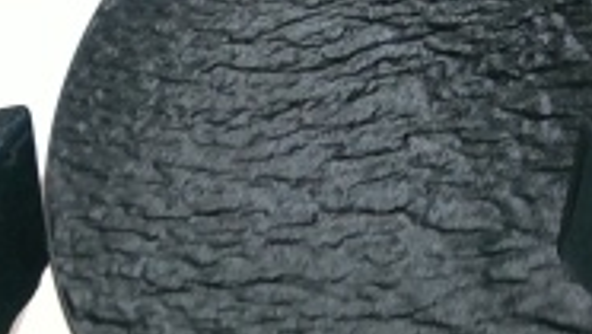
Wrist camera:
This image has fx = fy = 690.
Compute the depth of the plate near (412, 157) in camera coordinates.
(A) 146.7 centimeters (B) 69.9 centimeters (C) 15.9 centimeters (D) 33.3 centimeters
(C) 15.9 centimeters
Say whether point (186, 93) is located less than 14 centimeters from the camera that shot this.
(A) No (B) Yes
(A) No
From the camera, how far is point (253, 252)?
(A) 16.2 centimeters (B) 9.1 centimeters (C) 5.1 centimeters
(A) 16.2 centimeters
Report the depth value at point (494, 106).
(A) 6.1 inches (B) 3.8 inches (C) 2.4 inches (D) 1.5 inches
(A) 6.1 inches
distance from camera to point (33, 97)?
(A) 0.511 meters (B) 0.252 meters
(B) 0.252 meters
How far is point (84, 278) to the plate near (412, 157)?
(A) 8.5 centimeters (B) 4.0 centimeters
(A) 8.5 centimeters
